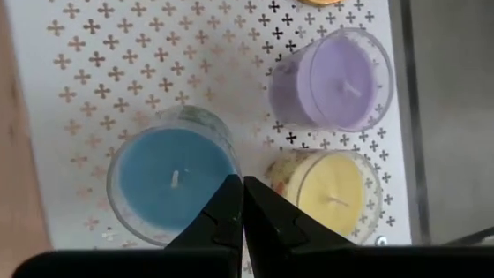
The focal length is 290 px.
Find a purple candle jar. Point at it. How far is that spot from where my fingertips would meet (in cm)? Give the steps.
Where the fingertips would meet: at (245, 187), depth ≈ 10.9 cm
Purple candle jar: at (332, 86), depth ≈ 14.6 cm
Ahead = object depth - fingertip depth = 14.6 - 10.9 = 3.7 cm
Right of the fingertips ≈ 4.8 cm
Down from the fingertips ≈ -4.5 cm
Distance = √(ahead² + right² + down²) = √(3.7² + 4.8² + (-4.5)²) = 7.5 cm
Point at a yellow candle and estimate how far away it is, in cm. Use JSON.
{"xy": [316, 177], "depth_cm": 13.8}
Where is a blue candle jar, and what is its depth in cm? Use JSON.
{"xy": [173, 163], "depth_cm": 10.7}
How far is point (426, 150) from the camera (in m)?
0.318
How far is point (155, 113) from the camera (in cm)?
15.0
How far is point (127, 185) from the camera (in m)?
0.106
